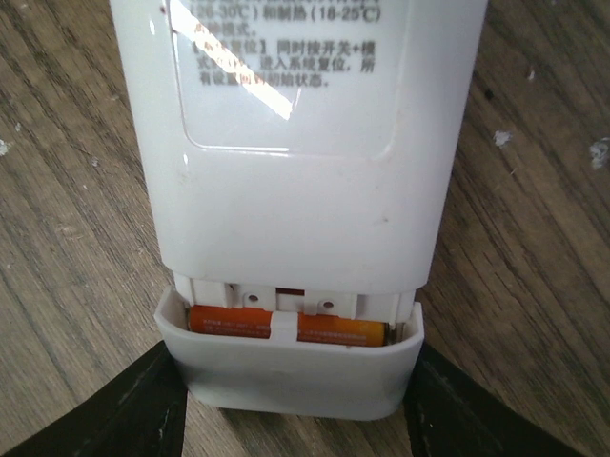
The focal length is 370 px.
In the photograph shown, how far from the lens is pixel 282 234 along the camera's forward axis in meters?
0.065

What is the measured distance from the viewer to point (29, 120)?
109 mm

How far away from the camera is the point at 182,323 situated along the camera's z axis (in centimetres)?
8.3

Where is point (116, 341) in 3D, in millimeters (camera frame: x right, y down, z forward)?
(-54, 33, 108)

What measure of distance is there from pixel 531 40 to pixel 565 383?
0.088 meters

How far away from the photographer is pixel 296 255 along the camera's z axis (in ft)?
0.220

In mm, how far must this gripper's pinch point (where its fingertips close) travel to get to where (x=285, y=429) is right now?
24

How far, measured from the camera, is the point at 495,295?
3.76 inches

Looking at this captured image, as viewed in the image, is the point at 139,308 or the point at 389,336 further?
the point at 139,308

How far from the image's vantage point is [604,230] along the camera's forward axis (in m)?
0.092

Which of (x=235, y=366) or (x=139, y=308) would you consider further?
(x=139, y=308)

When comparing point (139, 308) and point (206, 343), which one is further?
point (139, 308)

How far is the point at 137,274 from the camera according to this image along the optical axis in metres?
0.106

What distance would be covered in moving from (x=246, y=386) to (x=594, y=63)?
0.115 m

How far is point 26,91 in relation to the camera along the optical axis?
10.9 centimetres

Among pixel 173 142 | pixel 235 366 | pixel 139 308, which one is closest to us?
pixel 173 142

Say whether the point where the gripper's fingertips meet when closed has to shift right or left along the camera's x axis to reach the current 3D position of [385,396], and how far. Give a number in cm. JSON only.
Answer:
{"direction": "right", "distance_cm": 1.7}

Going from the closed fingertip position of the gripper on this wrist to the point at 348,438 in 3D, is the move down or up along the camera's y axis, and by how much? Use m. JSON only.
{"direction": "down", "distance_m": 0.023}

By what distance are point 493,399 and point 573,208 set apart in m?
0.058

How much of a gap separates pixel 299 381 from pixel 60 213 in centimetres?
8.5

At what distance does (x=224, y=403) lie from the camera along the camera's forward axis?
9.0 cm

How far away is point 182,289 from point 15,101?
8.4cm

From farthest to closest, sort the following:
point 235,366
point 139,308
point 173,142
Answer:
point 139,308 → point 235,366 → point 173,142

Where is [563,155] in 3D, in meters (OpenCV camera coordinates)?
(0.066, -0.018, 0.093)

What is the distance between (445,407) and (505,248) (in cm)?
4.7

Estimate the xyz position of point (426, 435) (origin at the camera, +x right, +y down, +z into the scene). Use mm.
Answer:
(27, 45, 80)

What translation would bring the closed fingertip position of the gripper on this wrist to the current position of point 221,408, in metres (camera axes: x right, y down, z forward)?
(-0.025, 0.017, 0.010)
